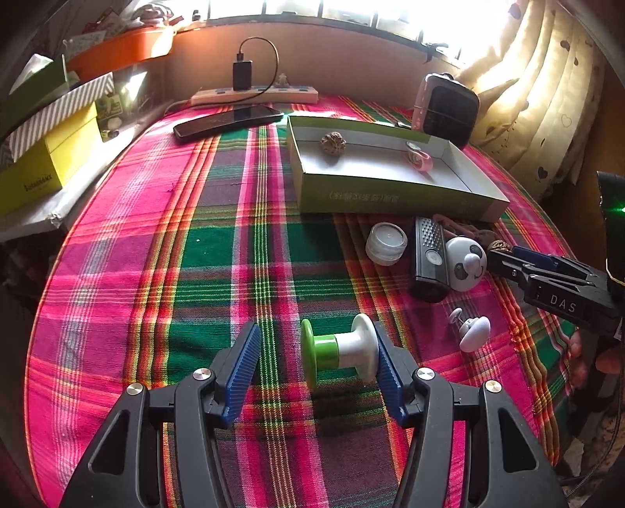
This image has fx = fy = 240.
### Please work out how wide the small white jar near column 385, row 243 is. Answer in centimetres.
About 2.6 cm.

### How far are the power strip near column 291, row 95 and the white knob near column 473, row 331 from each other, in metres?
I get 0.481 m.

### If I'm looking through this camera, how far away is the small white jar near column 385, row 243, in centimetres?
It's 15.4 cm away.

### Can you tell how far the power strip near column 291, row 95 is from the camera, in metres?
The power strip near column 291, row 95 sits about 0.387 m away.

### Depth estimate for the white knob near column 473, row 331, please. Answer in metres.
The white knob near column 473, row 331 sits about 0.117 m away.

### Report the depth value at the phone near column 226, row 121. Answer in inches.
Maybe 11.0 in.

